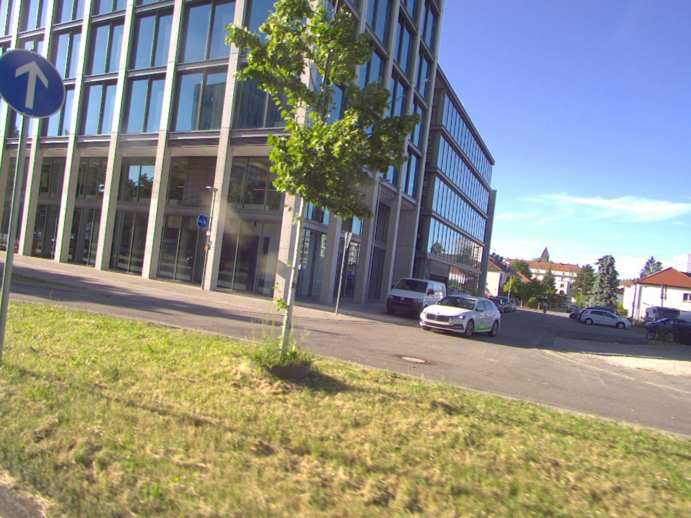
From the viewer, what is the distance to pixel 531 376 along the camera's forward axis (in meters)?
8.77

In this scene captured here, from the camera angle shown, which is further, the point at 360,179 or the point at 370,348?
the point at 370,348

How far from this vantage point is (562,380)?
877cm

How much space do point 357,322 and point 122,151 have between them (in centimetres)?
1723

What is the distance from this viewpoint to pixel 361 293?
25.1 metres

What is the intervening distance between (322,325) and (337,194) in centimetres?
836

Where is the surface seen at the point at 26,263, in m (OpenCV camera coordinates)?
(-16.99, 0.20, 21.79)

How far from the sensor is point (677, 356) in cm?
1624

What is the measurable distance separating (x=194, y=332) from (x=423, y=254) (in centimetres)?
2951

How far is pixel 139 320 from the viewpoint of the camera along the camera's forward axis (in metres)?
8.29

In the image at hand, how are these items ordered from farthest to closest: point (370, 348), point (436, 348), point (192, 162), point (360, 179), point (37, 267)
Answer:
point (192, 162)
point (37, 267)
point (436, 348)
point (370, 348)
point (360, 179)

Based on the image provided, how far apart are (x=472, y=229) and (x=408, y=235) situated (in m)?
19.9

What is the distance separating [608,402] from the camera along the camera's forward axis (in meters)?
7.10

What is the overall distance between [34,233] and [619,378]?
31.3 meters

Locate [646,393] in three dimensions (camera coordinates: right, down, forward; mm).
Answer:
(5928, 2563, 8707)

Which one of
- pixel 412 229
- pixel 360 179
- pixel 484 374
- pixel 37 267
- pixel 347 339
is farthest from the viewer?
pixel 412 229

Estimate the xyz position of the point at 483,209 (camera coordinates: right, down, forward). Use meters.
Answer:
(17.08, -5.91, 54.17)

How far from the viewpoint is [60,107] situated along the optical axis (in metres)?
4.13

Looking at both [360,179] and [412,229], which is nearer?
[360,179]

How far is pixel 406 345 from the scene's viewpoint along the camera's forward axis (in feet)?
35.7

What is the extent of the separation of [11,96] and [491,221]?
59575mm

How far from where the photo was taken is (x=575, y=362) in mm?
12368

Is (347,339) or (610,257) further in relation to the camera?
(610,257)
